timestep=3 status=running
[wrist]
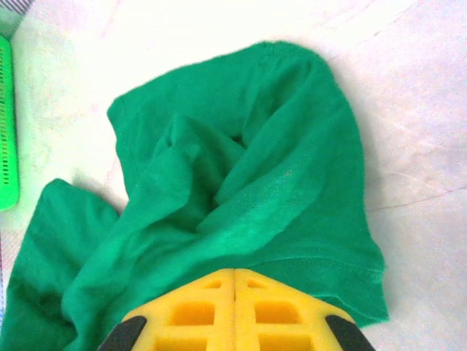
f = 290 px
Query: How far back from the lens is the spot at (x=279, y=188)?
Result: Around 5.1 inches.
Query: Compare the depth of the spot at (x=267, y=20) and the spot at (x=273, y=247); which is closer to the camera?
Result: the spot at (x=273, y=247)
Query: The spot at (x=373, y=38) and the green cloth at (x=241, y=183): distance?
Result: The distance is about 3.5 inches.
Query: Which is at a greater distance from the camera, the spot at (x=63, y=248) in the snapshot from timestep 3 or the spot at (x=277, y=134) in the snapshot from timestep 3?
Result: The spot at (x=63, y=248) in the snapshot from timestep 3, it's more distant.
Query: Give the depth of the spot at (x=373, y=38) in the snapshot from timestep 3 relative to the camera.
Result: Estimated at 5.0 inches.
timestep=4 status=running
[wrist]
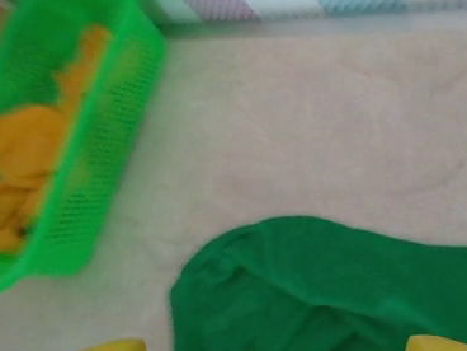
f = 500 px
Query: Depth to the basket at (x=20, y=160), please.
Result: Maybe 24.7 inches.
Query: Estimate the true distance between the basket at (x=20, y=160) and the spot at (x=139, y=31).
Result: Straight line: 8.9 inches.
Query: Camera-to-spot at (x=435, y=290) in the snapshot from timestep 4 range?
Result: It's 13.3 inches away.
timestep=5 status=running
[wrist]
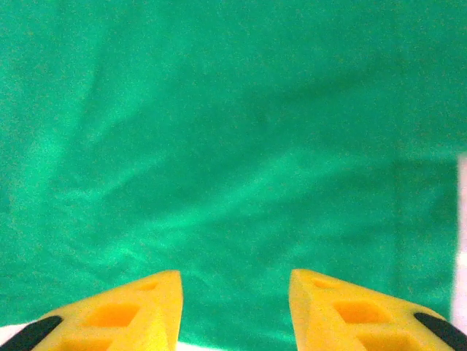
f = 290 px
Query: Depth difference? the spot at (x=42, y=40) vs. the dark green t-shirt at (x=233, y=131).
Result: Something like 1.5 inches.
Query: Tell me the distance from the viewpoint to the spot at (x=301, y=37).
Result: That's 4.3 inches.
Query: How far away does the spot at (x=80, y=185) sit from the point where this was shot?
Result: It's 7.8 inches away.
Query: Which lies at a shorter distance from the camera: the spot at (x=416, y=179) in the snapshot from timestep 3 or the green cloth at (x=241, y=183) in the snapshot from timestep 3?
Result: The spot at (x=416, y=179) in the snapshot from timestep 3, by the look of it.
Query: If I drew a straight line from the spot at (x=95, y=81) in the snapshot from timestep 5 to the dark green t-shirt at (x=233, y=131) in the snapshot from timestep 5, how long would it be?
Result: 3.6 inches or so.
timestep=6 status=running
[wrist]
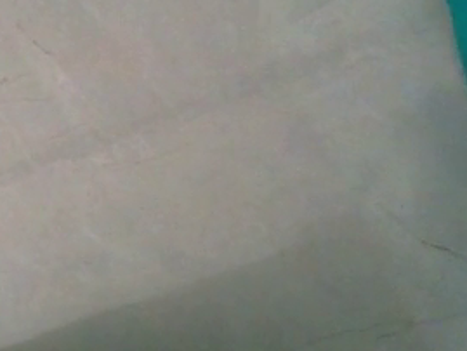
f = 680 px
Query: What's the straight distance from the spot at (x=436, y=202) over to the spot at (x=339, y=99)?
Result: roughly 1.1 inches
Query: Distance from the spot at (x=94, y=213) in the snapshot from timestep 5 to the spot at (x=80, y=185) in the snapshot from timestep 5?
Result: ~0.9 inches
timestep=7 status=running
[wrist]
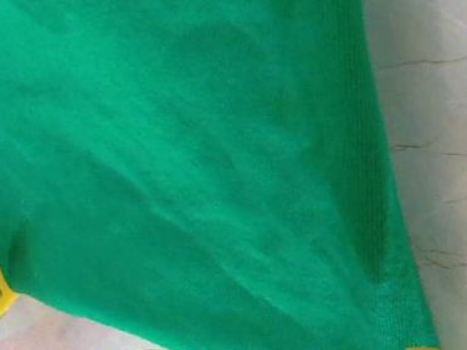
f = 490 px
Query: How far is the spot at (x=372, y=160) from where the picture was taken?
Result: I'd say 4.0 inches.
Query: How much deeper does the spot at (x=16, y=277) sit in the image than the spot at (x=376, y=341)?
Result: Something like 5.1 inches.
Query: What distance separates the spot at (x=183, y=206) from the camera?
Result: About 5.7 inches from the camera.
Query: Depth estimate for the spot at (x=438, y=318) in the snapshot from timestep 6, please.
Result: Its depth is about 5.9 inches.
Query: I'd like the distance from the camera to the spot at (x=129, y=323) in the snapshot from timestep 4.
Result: That's 19.7 inches.
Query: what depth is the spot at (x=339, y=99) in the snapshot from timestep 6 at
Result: I'd estimate 6.0 inches.
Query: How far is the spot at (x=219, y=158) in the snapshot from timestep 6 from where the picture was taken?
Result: Maybe 6.3 inches.
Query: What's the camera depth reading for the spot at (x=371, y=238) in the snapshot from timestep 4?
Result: Looks like 15.0 inches.
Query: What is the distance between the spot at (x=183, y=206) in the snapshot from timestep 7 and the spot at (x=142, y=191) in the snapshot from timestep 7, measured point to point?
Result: It's about 0.7 inches.
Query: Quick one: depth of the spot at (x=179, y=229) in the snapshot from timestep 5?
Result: Around 6.7 inches.
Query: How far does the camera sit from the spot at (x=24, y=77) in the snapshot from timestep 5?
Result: I'd say 7.6 inches.
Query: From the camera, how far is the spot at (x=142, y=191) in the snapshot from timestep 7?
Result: I'd estimate 6.1 inches.
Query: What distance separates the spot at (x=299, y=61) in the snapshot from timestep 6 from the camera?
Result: That's 6.1 inches.
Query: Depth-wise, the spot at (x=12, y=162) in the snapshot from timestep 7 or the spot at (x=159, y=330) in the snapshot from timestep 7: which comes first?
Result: The spot at (x=159, y=330) in the snapshot from timestep 7.
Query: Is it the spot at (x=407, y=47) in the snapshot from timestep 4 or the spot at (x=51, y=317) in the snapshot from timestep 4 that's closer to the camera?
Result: Looks like the spot at (x=407, y=47) in the snapshot from timestep 4.
